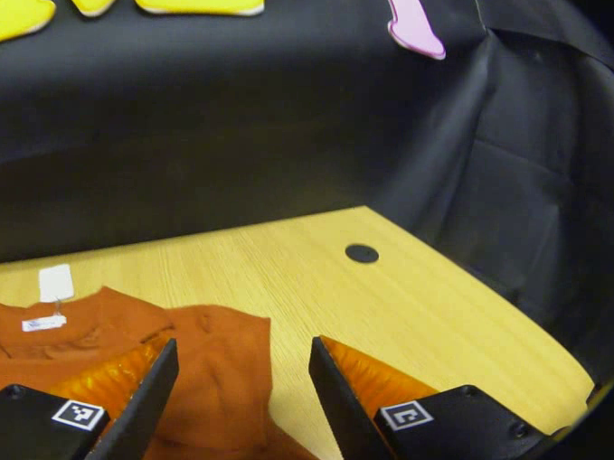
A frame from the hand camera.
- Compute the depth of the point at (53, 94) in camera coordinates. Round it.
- Around 18 centimeters.
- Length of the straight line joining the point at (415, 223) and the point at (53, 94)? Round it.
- Around 71 centimeters.
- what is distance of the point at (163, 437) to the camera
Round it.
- Around 14 centimeters.
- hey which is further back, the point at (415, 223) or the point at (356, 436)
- The point at (415, 223).
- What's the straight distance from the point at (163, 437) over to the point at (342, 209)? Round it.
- Around 48 centimeters.
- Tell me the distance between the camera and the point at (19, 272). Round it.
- Around 25 centimeters.
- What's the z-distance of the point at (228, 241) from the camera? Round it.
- Around 41 centimeters.
